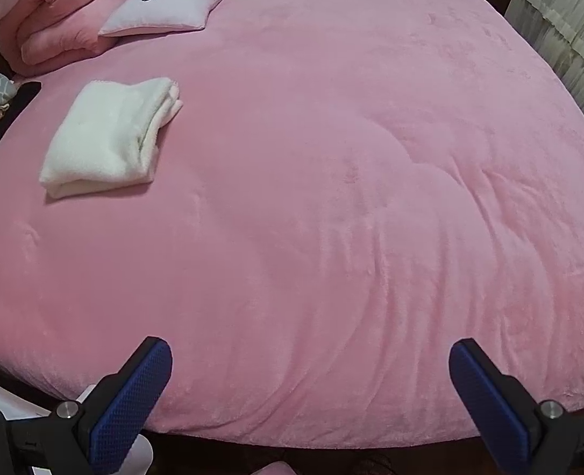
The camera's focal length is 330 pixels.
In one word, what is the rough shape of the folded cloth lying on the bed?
Rectangular

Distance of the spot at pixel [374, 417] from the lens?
15.1 inches

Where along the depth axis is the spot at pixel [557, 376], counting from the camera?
14.6 inches

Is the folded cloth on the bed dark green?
No, it's white.

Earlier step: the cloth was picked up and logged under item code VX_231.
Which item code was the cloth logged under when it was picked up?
VX_231

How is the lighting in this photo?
The lighting is soft and fairly even, with darker areas around the edges of the bed.

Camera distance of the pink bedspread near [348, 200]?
22.1 inches

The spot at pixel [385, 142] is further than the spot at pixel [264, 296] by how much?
6.0 inches

